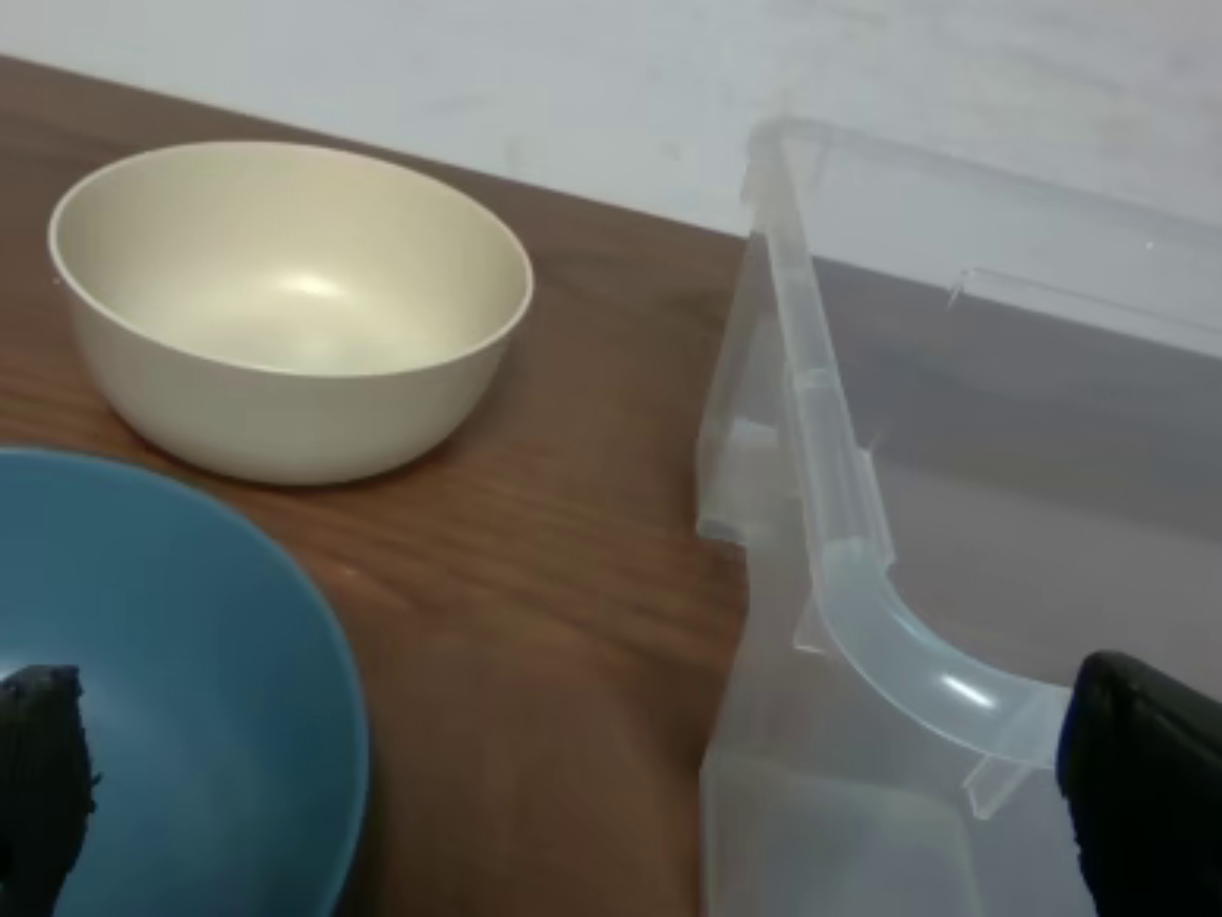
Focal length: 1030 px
(1) Is the cream bowl @ (300, 285) too wide for the jaws at an opening of 0.2m? True or false?
Solution: false
(2) Without touching the camera, which way should the cream bowl @ (300, 285) be moved sideways so that it's centred horizontally in the frame?
Solution: right
